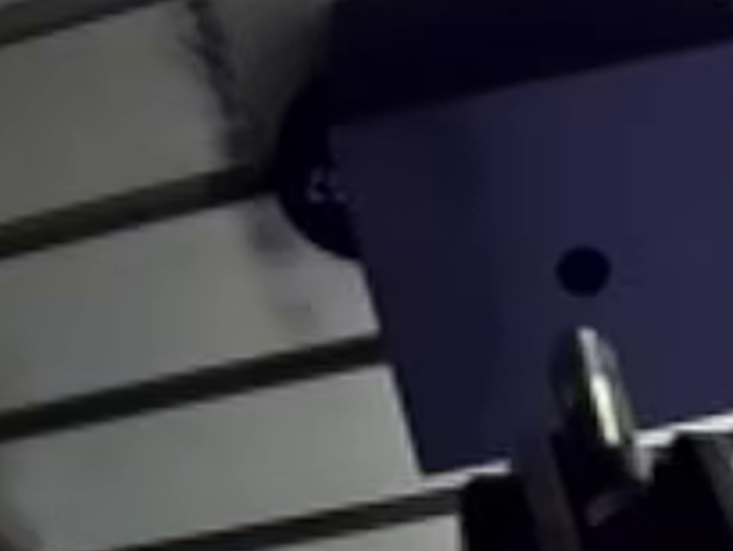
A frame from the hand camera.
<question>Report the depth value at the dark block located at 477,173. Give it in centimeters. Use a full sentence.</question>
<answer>The dark block located at 477,173 lies at roughly 22.9 cm from the camera.</answer>
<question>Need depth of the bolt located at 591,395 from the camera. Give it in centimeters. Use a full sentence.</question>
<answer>The camera depth at the bolt located at 591,395 is 18.7 cm.</answer>
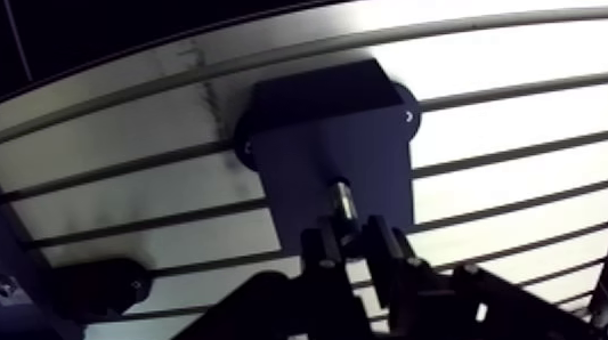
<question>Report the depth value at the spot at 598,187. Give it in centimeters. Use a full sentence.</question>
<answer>The spot at 598,187 lies at roughly 32.1 cm from the camera.</answer>
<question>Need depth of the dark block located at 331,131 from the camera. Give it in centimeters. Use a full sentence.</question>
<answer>The camera depth at the dark block located at 331,131 is 20.1 cm.</answer>
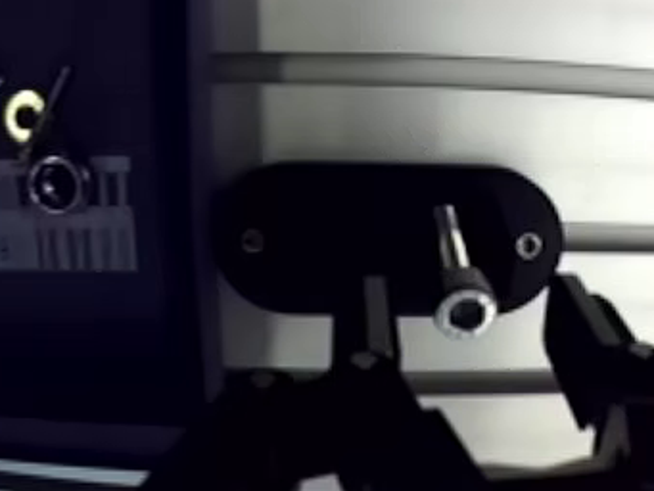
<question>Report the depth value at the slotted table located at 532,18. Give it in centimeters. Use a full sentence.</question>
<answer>The slotted table located at 532,18 lies at roughly 20.7 cm from the camera.</answer>
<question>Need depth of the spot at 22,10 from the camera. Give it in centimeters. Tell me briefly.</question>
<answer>The camera depth at the spot at 22,10 is 20.3 cm.</answer>
